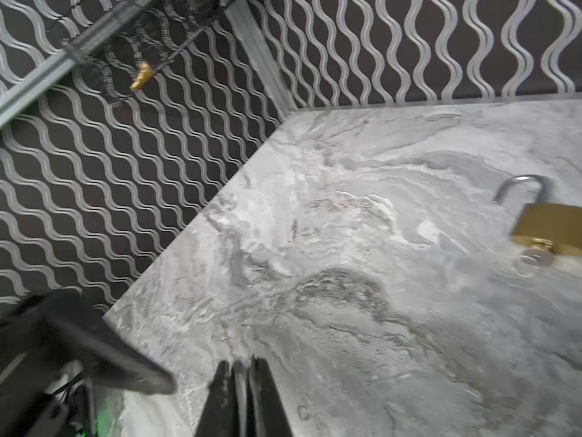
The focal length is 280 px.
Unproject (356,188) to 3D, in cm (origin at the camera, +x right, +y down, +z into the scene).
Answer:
(9.7, -4.4, 46.3)

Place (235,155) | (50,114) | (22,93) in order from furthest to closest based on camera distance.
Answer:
1. (235,155)
2. (50,114)
3. (22,93)

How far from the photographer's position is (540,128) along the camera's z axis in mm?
390

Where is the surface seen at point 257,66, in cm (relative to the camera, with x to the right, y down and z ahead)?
(-9.4, -37.8, 73.6)

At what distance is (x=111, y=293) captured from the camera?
24.64 inches

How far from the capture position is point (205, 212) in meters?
0.646

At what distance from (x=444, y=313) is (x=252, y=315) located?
224 millimetres

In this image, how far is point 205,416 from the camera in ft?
0.220

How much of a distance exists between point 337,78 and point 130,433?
0.716m

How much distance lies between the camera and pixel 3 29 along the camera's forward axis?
0.399 meters

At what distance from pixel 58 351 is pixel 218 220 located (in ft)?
1.491

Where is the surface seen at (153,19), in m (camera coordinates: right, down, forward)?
(-0.294, -0.399, 0.554)

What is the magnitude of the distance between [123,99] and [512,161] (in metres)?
0.659

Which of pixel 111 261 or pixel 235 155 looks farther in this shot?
pixel 235 155

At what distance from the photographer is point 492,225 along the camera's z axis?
1.103 feet

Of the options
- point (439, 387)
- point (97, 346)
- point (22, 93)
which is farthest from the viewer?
point (22, 93)

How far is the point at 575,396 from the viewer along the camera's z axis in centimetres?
23.4

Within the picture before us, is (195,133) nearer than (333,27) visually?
No

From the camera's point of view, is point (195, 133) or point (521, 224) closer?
point (521, 224)

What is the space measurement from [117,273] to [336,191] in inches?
21.32

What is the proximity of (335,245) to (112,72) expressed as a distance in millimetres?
546

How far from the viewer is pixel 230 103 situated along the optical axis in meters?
0.716

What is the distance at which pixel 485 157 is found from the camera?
396mm
